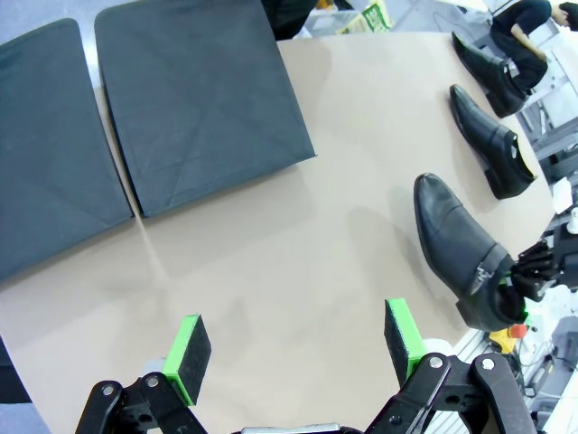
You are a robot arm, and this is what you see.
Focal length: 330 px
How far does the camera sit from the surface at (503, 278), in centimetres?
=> About 39.1 cm from the camera.
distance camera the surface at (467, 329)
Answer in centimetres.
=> The camera is 50.4 cm from the surface at (467, 329).
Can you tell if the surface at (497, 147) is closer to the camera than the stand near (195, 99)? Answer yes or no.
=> no
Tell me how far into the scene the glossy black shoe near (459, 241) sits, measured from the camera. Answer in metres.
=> I'd say 0.416 m.
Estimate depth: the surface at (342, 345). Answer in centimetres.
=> Approximately 41.5 cm.
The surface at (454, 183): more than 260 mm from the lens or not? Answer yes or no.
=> yes
